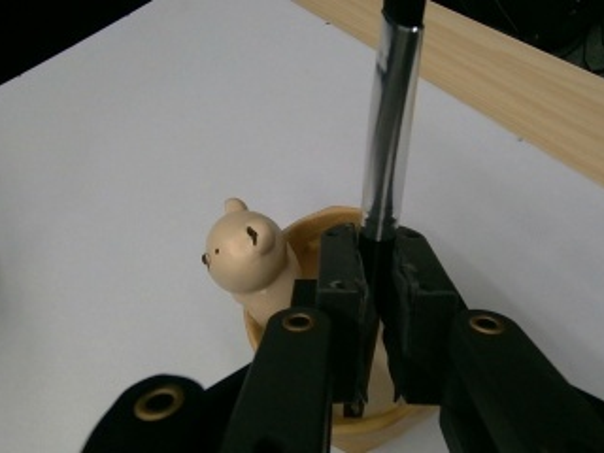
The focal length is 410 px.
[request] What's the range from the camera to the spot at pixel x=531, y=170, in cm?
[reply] about 22.9 centimetres
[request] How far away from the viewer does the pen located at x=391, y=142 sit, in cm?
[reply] about 8.2 centimetres
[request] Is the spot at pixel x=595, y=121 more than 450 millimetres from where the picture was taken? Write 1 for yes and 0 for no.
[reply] 0
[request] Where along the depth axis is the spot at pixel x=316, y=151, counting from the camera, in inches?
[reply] about 10.8 inches
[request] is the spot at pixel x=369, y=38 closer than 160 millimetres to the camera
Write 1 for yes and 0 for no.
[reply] 0
